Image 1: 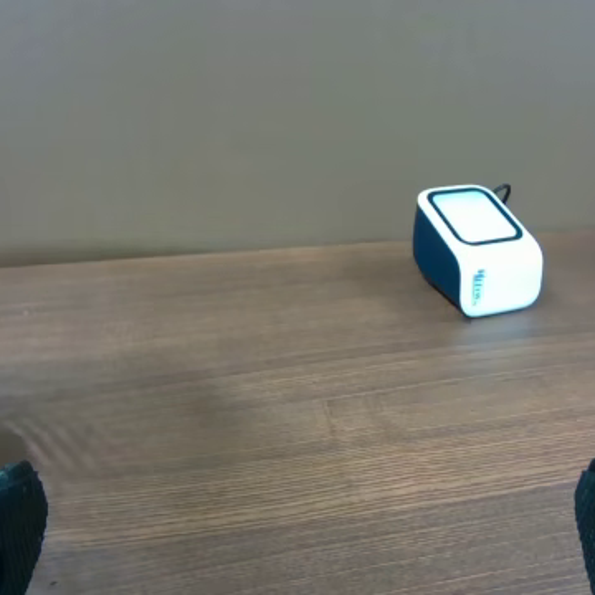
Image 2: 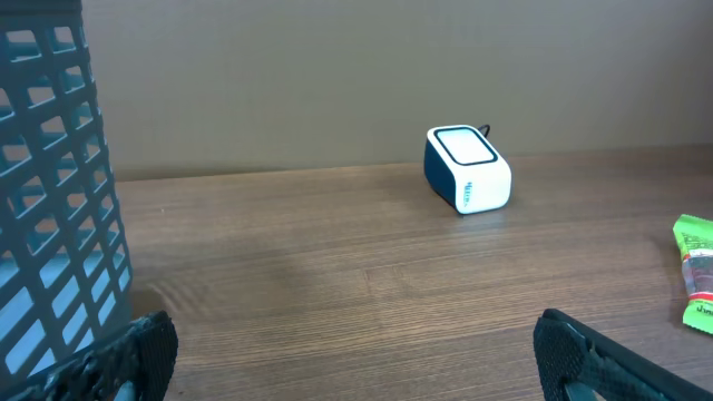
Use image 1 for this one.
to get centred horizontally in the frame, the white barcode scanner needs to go left.
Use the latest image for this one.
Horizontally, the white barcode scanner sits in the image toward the right.
